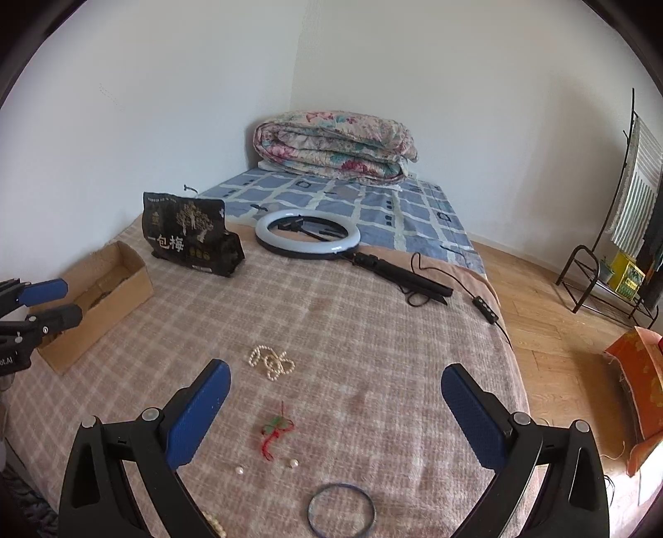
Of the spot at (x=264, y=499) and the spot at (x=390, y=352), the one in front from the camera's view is the spot at (x=264, y=499).
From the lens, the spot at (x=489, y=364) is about 350 millimetres away.
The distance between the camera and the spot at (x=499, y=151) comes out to 1172 millimetres.
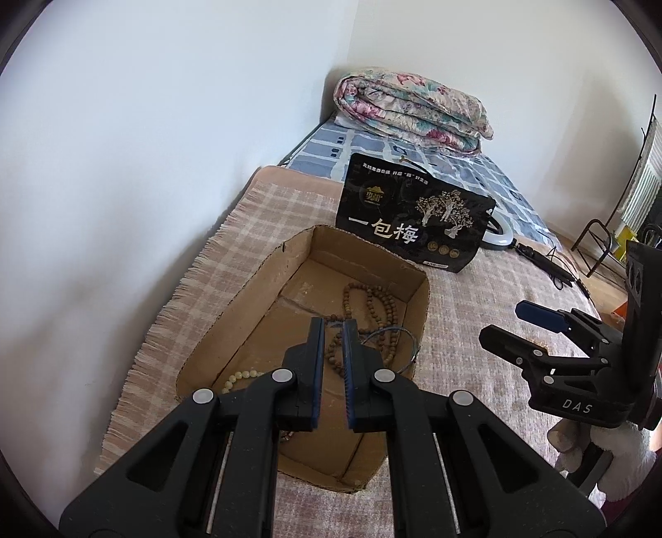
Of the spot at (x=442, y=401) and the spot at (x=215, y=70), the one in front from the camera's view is the spot at (x=442, y=401).
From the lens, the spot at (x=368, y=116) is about 953 millimetres away.
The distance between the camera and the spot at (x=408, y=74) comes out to 848 millimetres.
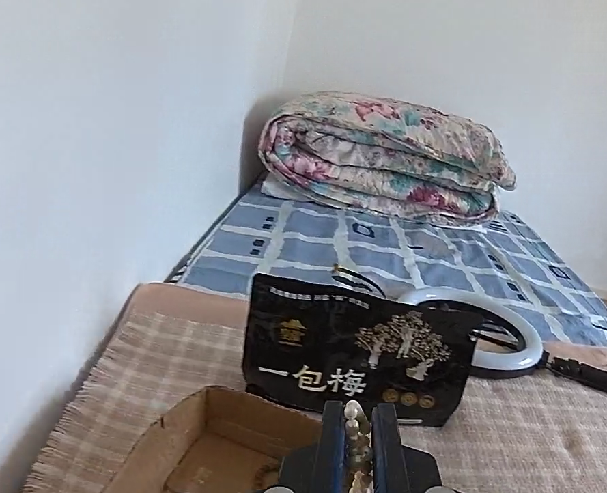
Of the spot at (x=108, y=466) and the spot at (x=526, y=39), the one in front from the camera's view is the spot at (x=108, y=466).
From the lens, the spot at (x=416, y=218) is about 1199 millimetres away.
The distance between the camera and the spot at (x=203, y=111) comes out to 755 millimetres.
